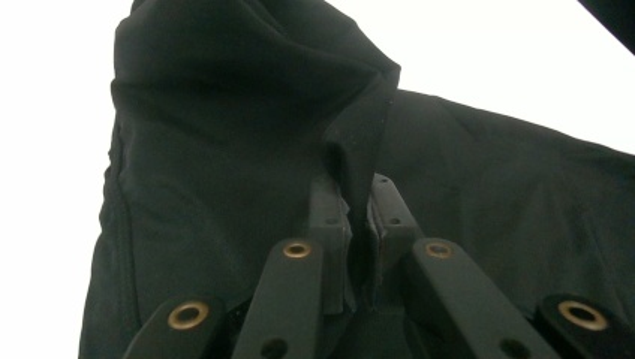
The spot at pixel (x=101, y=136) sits 14.9 cm from the camera.
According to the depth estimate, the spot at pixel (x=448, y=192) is 20.4 cm from the camera.
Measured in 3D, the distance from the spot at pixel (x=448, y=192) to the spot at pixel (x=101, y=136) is 19.3 cm.
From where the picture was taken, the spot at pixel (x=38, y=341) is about 11.3 cm away.
